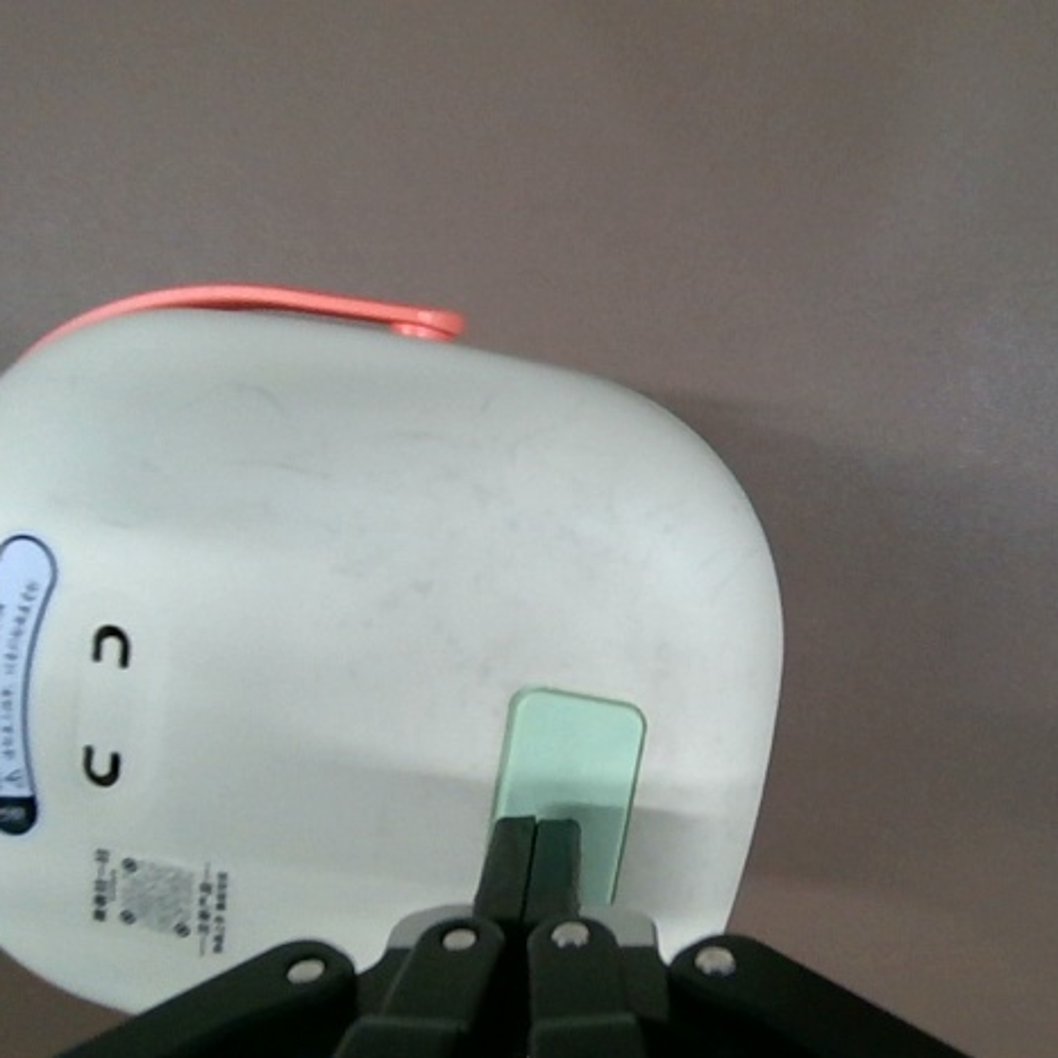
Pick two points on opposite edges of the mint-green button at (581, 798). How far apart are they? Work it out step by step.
Actual size ≈ 2.5 cm
Endpoints: (499, 785), (629, 807)
Size in the image = √((629 − 499)² + (807 − 785)²) = 132 px
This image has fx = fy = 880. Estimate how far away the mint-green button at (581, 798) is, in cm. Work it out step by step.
Depth = focal length × actual size / size in the image = 880 × 2.5 / 132 = 16.7 cm
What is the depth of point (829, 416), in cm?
32.8
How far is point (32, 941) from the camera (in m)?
0.18
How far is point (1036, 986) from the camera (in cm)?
34.7
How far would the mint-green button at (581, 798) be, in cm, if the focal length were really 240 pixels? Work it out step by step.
Depth = focal length × actual size / size in the image = 240 × 2.5 / 132 = 4.5 cm
